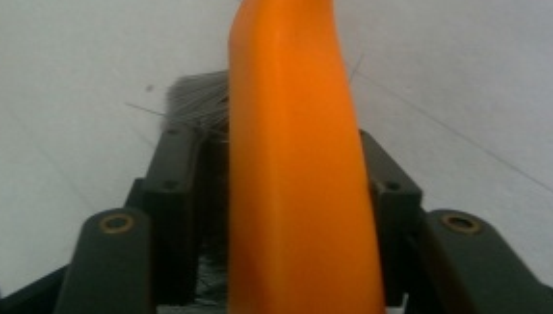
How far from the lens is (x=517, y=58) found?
0.431 feet

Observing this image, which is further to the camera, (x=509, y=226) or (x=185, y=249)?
(x=509, y=226)

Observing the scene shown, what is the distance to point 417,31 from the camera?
0.14m

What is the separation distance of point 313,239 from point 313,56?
0.04m

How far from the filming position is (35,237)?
0.457 ft

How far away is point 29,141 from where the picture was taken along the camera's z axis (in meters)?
0.15

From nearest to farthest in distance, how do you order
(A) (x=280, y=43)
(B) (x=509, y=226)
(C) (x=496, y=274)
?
1. (C) (x=496, y=274)
2. (A) (x=280, y=43)
3. (B) (x=509, y=226)

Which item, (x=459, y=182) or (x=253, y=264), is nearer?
(x=253, y=264)

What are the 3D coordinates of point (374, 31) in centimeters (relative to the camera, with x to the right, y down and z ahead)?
(3.2, -4.2, 14.2)

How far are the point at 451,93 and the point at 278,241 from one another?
0.285 feet

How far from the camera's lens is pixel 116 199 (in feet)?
0.46

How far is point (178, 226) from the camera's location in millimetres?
73

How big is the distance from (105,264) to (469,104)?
0.366 ft

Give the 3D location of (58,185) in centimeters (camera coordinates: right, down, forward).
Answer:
(-7.9, 1.1, 14.4)

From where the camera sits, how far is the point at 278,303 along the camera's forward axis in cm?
6.7

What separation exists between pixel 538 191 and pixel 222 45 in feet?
0.35

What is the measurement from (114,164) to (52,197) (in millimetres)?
26

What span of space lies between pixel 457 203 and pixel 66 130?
0.13 meters

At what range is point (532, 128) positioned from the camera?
12.5cm

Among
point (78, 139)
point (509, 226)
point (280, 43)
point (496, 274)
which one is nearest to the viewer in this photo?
point (496, 274)

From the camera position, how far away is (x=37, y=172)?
147 mm

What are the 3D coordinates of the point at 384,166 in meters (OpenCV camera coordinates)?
(0.021, 0.002, 0.085)

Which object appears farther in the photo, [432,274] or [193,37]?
[193,37]
